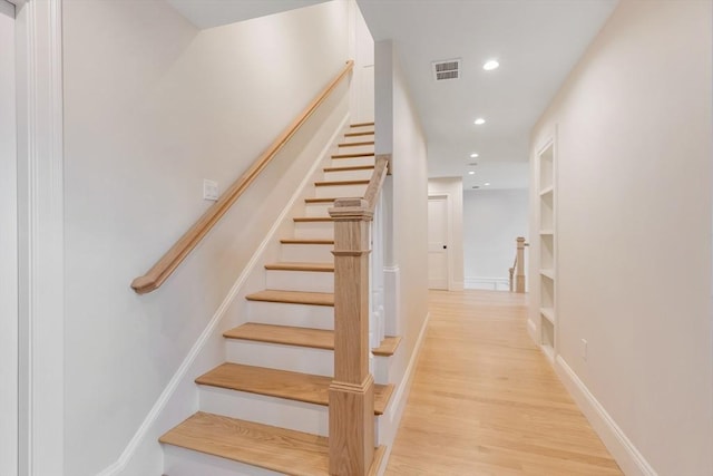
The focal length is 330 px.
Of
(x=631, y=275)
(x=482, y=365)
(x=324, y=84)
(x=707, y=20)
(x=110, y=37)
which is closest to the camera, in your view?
(x=707, y=20)

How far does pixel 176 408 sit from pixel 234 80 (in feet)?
6.16

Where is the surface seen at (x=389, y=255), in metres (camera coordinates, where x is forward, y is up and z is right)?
(1.92, -0.11, 0.19)

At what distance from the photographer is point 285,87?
2.73 m

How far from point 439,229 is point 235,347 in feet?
18.4

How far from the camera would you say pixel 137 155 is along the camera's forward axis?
1416 millimetres

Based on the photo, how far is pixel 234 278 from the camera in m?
2.07

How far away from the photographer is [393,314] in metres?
1.94

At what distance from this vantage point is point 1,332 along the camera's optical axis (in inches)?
41.3

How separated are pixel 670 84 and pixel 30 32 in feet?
7.52

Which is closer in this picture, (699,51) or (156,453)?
(699,51)

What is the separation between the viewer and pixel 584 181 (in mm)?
2113

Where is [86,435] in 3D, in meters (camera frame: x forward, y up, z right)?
(1.22, -0.74, -1.01)

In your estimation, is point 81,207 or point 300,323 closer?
point 81,207

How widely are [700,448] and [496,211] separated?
8.64 metres

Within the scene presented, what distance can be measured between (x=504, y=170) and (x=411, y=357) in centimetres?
465

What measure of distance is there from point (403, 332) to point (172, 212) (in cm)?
154

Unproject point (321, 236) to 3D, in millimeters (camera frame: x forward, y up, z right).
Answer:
(2727, 9, -294)

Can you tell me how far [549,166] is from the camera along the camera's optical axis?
332cm

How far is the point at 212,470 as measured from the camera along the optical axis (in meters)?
1.42

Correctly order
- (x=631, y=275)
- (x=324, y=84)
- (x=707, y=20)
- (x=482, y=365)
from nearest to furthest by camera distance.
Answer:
(x=707, y=20)
(x=631, y=275)
(x=482, y=365)
(x=324, y=84)

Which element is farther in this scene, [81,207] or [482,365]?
[482,365]

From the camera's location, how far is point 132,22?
138cm
